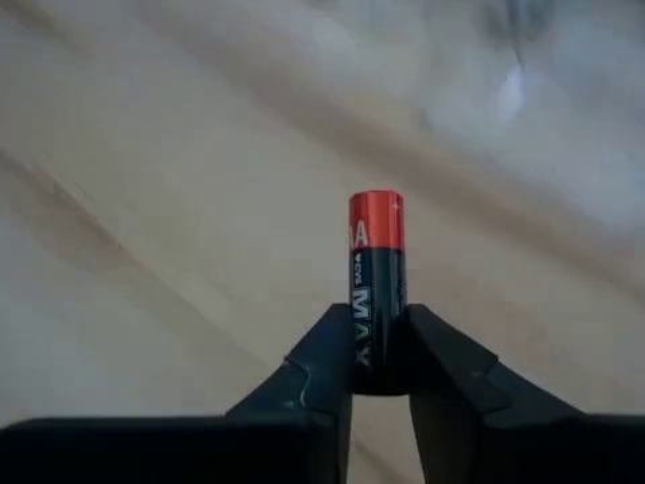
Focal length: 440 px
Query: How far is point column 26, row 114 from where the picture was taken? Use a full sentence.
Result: The distance from the camera to point column 26, row 114 comes out to 9.7 inches.
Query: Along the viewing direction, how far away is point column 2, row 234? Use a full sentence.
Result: The distance from the camera to point column 2, row 234 comes out to 8.3 inches.
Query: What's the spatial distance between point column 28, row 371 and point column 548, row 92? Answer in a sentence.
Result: The vector from point column 28, row 371 to point column 548, row 92 has a length of 11.9 inches.
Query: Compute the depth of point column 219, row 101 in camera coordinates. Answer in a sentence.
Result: From the lens, point column 219, row 101 is about 9.9 inches away.
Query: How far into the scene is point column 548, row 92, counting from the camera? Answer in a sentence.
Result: Point column 548, row 92 appears at a camera distance of 10.1 inches.
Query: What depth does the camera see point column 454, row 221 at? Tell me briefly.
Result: The scene depth at point column 454, row 221 is 8.4 inches.
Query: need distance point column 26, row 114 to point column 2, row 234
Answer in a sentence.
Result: The actual distance between point column 26, row 114 and point column 2, row 234 is close to 3.0 inches.
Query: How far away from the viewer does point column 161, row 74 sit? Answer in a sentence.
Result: Point column 161, row 74 lies at roughly 10.3 inches from the camera.
